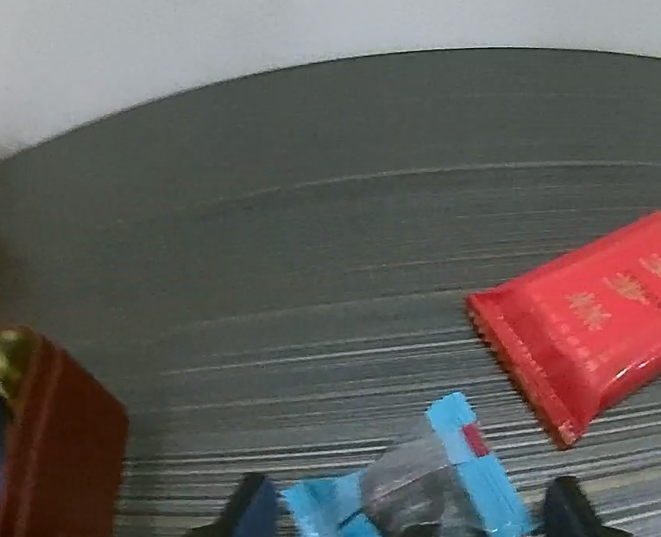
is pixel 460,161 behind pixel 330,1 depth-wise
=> Nope.
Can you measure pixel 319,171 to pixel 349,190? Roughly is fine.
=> 24 millimeters.
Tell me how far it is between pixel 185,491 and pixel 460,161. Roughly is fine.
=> 185 millimeters.
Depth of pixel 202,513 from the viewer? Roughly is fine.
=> 135 millimeters.
